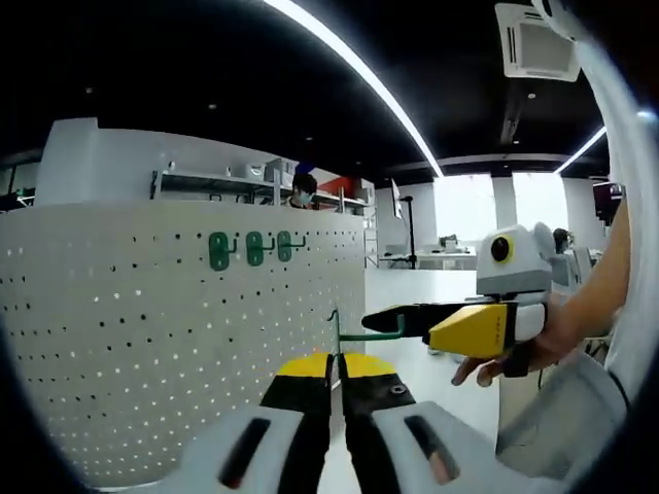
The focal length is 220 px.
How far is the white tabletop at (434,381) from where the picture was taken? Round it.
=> 0.4 m
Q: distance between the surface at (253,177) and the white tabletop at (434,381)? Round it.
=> 2.7 m
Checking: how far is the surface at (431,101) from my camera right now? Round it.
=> 2.3 m
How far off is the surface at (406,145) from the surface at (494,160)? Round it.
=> 2.3 m
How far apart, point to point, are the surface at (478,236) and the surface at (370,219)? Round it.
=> 2.8 m
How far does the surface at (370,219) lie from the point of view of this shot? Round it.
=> 5.0 m
